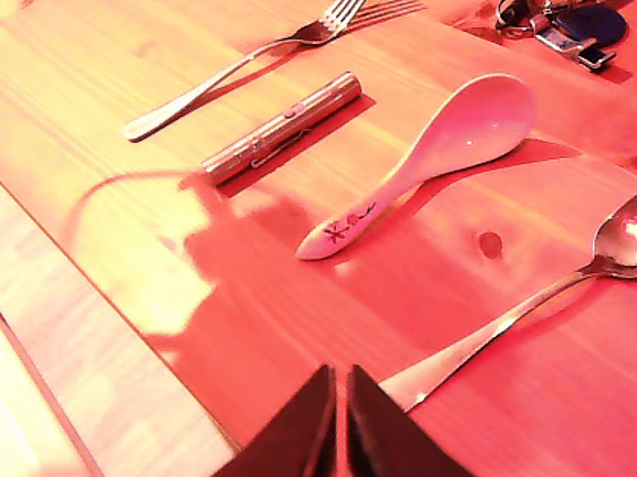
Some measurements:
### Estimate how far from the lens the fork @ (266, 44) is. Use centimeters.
About 50.3 cm.

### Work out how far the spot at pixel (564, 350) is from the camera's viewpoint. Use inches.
About 12.1 in.

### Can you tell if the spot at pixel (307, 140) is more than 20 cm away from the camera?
Yes.

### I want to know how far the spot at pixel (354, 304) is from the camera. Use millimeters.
About 349 mm.

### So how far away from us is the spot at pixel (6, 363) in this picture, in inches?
About 15.2 in.

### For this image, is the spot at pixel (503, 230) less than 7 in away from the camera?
No.

